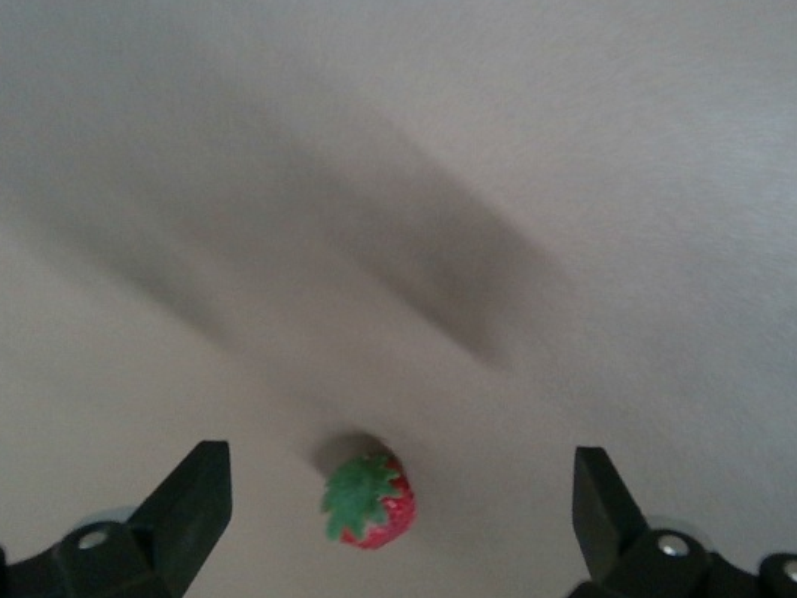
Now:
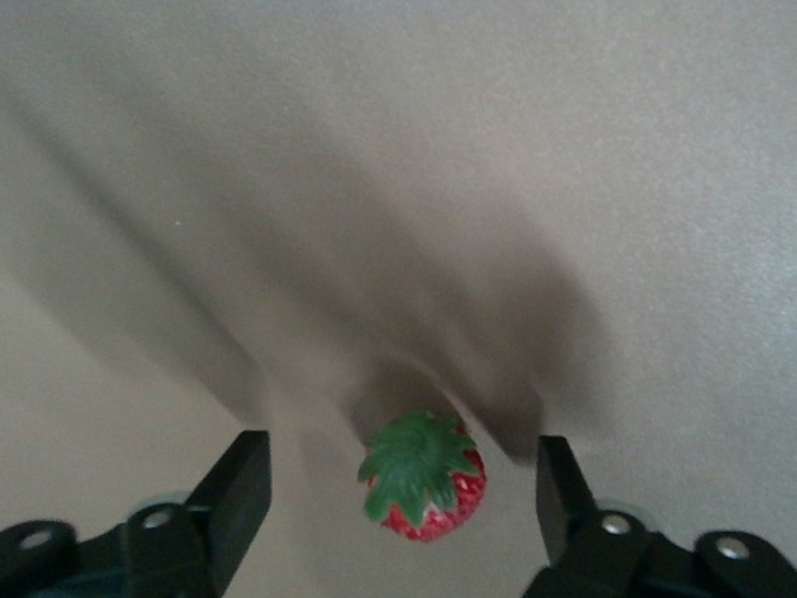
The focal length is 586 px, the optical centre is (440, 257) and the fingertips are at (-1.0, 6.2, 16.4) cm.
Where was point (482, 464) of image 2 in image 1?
[409, 484]
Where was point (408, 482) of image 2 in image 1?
[351, 510]
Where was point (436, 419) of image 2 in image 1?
[370, 459]
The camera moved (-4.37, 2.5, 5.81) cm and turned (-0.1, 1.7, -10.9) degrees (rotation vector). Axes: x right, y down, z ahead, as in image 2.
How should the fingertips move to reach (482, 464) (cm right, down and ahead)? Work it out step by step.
In image 1: (409, 484)
Lens distortion: small
Without the rotation = (409, 484) rotated by (0.1, -1.7, 10.9) degrees = (349, 472)
Shift in x = 349 - 482 = -133 px
Pixels from centre = 349 - 440 = -91 px
Depth = (focal length · move right - pixels from centre · move ahead) / shift = (586 · (-4.37) - (-91) · 5.81) / (-133) = (-2560.82 - (-528.71)) / (-133) = -2032.11 / (-133) = 15.3 cm
Right of the camera = (x - centre x) · depth / focal length = (482 - 440) · 15.3 / 586 = 1.1 cm
Down from the camera = (y - centre y) · depth / focal length = (464 - 257) · 15.3 / 586 = 5.4 cm
Offset = (right, down, depth) - fingertips = (1.1, 5.4, 15.3) - (-1.0, 6.2, 16.4) = (2.1, -0.8, -1.1) cm
Between the fingers? maybe
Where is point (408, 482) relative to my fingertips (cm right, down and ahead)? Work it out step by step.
In image 1: (351, 510)
Lens distortion: small
Without the rotation = (351, 510) rotated by (0.1, -1.7, 10.9) degrees = (287, 487)
Shift in x = 287 - 408 = -121 px
Pixels from centre = 287 - 440 = -153 px
Depth = (focal length · move right - pixels from centre · move ahead) / shift = (586 · (-4.37) - (-153) · 5.81) / (-121) = (-2560.82 - (-888.93)) / (-121) = -1671.89 / (-121) = 13.8 cm
Right of the camera = (x - centre x) · depth / focal length = (408 - 440) · 13.8 / 586 = -0.8 cm
Down from the camera = (y - centre y) · depth / focal length = (482 - 257) · 13.8 / 586 = 5.3 cm
Offset = (right, down, depth) - fingertips = (-0.8, 5.3, 13.8) - (-1.0, 6.2, 16.4) = (0.2, -0.9, -2.6) cm
Between the fingers? maybe
